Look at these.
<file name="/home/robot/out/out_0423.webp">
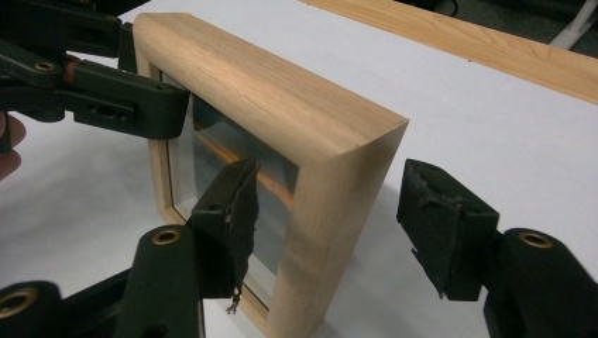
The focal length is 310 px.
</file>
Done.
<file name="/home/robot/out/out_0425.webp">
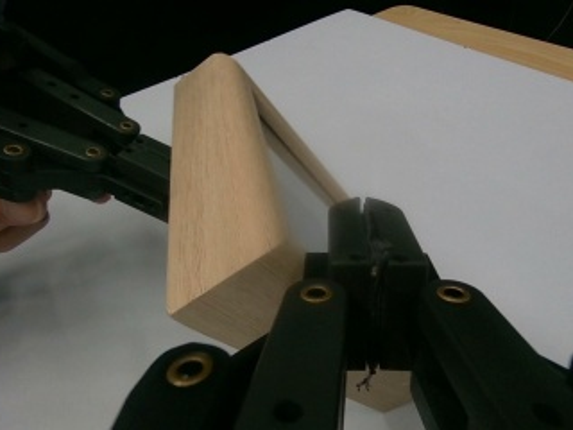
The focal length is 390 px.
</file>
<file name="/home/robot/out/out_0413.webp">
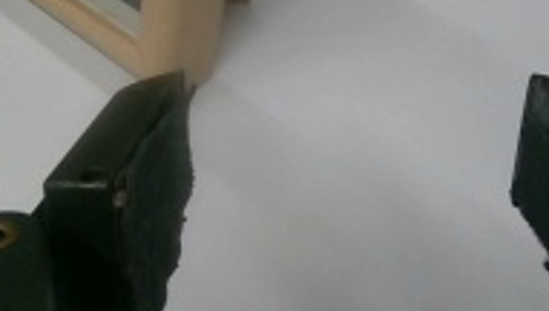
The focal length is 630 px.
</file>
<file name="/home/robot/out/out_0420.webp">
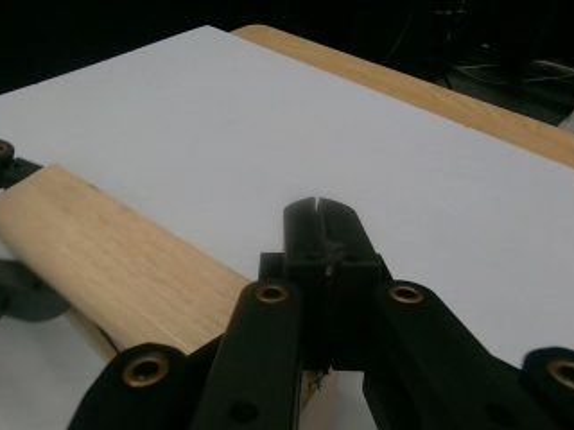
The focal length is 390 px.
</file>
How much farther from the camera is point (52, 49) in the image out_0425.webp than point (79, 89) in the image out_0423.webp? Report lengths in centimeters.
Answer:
7.1 cm
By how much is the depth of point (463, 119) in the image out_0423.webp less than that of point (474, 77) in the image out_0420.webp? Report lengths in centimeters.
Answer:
154.0 cm
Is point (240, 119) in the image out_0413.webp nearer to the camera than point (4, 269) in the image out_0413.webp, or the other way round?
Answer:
Point (4, 269) in the image out_0413.webp
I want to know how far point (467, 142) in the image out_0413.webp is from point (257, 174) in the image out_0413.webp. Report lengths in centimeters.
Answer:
8.0 cm
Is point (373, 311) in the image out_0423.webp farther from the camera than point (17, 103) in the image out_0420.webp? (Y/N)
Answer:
N
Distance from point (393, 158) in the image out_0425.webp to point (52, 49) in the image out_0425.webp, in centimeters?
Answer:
21.1 cm
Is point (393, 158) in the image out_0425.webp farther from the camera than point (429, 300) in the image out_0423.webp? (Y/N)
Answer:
Y
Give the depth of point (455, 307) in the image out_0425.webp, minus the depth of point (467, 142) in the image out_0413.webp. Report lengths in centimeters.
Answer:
-17.2 cm
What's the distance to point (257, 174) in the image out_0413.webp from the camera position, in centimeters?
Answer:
23.3 cm
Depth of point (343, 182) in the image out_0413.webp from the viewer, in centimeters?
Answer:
22.9 cm
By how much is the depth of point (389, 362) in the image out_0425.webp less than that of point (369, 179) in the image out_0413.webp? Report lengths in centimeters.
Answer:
15.2 cm
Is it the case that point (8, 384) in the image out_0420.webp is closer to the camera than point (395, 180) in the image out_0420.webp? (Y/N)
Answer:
Y
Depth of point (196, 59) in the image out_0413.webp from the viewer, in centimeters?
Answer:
24.5 cm
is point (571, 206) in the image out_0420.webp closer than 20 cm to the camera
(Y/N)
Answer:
N
